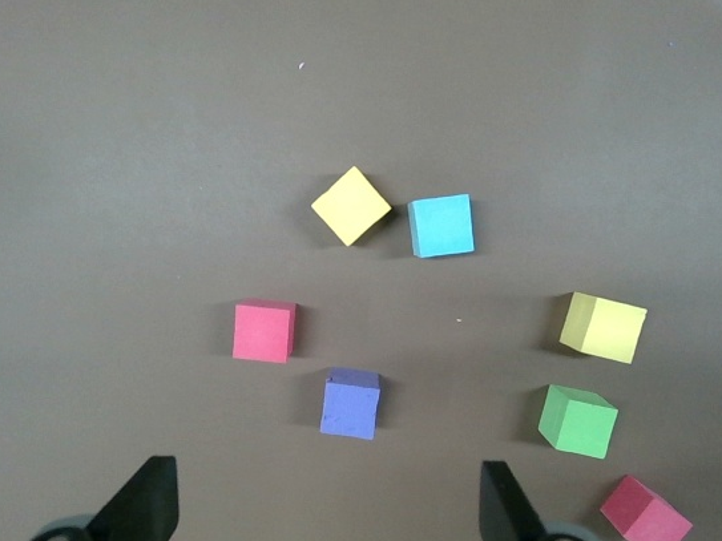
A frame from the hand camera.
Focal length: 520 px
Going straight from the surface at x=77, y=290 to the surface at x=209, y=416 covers 21.8 cm.
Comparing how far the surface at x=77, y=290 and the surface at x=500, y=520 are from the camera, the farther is the surface at x=77, y=290.
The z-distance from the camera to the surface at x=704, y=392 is 63.0 cm.
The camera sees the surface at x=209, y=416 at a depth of 62.5 cm.
